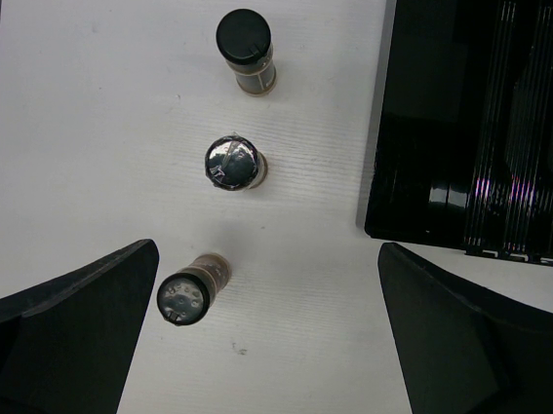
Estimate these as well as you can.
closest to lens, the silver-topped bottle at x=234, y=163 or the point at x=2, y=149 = the silver-topped bottle at x=234, y=163
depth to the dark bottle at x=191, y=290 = 29 centimetres
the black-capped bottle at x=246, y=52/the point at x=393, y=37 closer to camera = the black-capped bottle at x=246, y=52
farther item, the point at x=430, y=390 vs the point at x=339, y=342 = the point at x=339, y=342
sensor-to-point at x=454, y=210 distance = 35 centimetres
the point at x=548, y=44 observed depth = 35 centimetres
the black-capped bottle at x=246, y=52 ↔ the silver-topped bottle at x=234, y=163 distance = 8 centimetres
